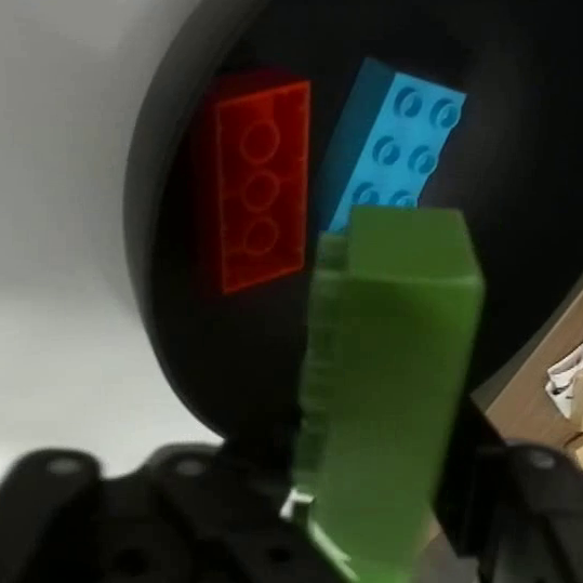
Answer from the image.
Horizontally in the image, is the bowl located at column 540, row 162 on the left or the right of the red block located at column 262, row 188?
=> Right.
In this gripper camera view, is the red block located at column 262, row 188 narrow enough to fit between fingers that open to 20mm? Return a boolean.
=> False
